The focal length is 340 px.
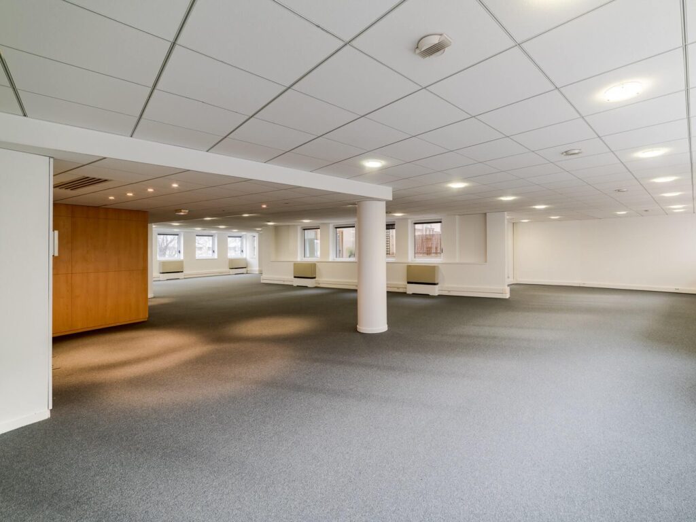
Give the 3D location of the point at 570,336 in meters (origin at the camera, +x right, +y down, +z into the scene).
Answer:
(3.75, 1.27, 5.74)

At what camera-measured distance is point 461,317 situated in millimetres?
7496

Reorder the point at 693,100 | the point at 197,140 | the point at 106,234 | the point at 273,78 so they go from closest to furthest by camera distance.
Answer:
the point at 273,78
the point at 693,100
the point at 197,140
the point at 106,234

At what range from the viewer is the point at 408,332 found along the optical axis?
612cm

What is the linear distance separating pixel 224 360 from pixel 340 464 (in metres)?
2.79

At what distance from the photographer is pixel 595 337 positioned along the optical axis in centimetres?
563

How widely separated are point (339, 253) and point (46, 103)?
39.0ft

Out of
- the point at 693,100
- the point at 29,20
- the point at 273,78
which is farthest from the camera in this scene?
the point at 693,100

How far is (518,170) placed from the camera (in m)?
4.79

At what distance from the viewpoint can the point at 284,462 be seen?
7.93ft

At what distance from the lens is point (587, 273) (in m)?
12.6

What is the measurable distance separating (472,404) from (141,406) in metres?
3.21

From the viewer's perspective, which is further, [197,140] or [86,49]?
[197,140]

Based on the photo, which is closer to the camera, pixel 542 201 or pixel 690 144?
pixel 690 144

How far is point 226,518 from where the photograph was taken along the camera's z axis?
1.91m

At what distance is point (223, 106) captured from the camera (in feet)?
8.46

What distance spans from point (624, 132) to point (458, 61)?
241 cm

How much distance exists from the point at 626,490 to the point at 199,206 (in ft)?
24.2

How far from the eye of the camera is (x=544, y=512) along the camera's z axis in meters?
1.93

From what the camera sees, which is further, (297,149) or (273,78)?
(297,149)

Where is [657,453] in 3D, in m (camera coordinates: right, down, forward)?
(2.24, 1.39, 2.46)

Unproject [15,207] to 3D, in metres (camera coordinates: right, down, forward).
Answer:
(-2.86, -0.46, 2.93)

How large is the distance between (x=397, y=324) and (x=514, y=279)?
30.4 ft
